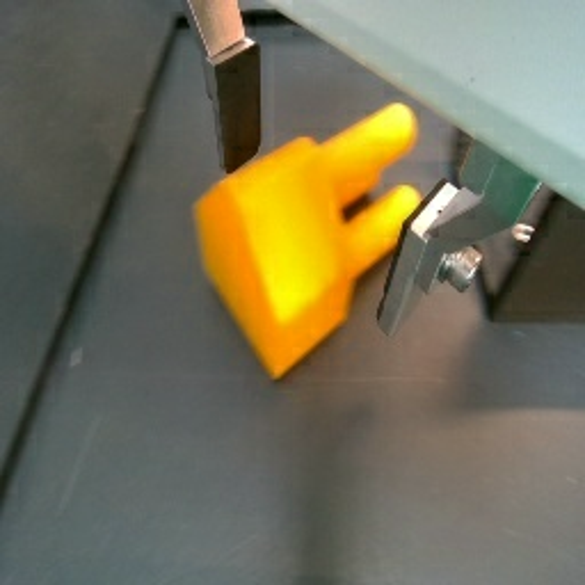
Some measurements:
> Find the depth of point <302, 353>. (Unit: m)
approx. 0.154 m
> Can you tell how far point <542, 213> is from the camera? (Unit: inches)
approx. 5.2 in
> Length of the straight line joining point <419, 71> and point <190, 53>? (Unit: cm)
approx. 27.5 cm
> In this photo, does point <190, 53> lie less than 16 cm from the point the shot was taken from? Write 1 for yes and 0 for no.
0
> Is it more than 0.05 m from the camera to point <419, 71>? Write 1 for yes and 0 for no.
1
